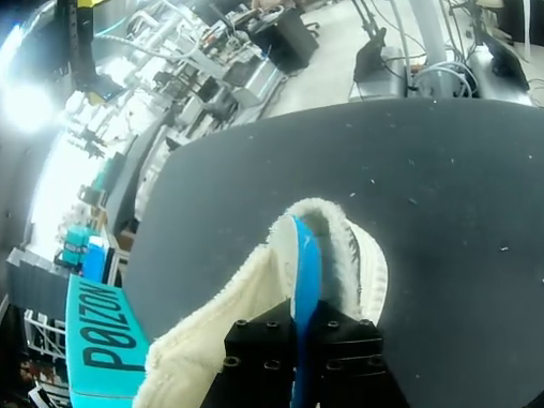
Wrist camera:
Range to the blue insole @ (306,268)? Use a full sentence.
From the viewpoint of this photo, the blue insole @ (306,268) is 0.100m away.
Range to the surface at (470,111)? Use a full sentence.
From the viewpoint of this photo, the surface at (470,111) is 0.123m away.
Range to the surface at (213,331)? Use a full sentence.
From the viewpoint of this photo, the surface at (213,331) is 0.101m away.
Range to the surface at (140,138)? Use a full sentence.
From the viewpoint of this photo, the surface at (140,138) is 1.449m away.
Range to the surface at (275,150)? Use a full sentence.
From the viewpoint of this photo, the surface at (275,150) is 0.255m away.
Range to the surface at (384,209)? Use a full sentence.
From the viewpoint of this photo, the surface at (384,209) is 0.147m away.
